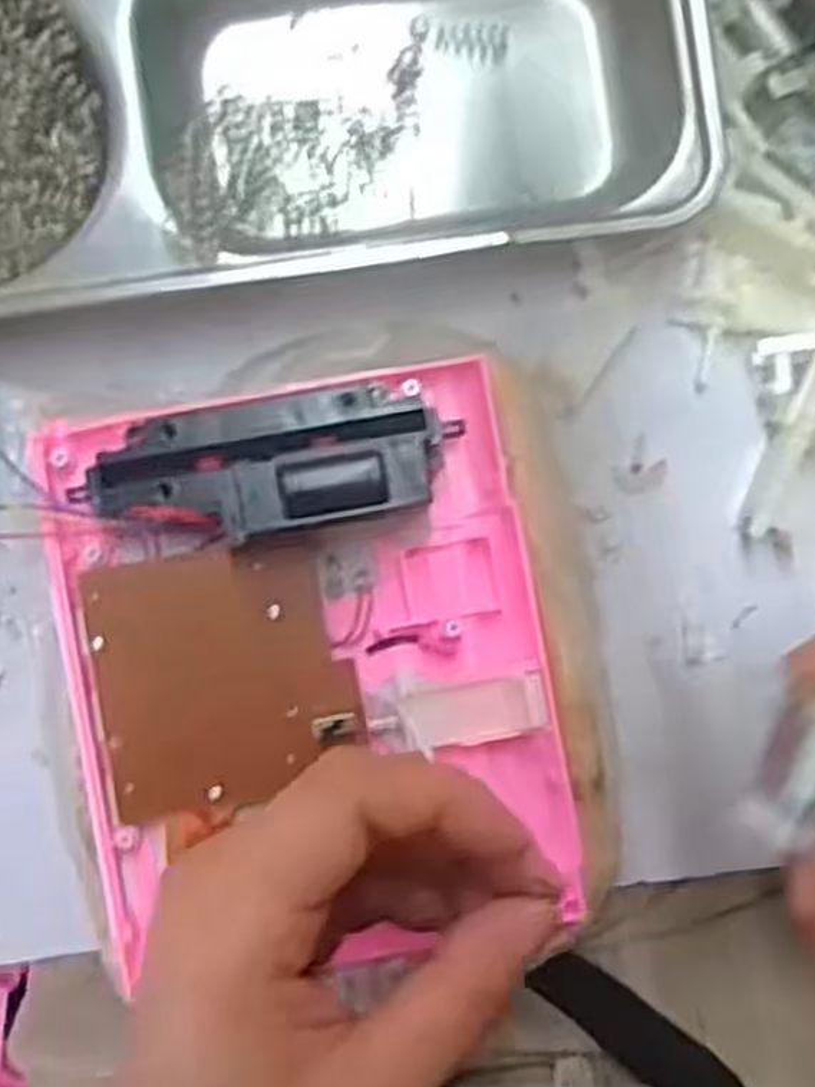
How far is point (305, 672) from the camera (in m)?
0.291
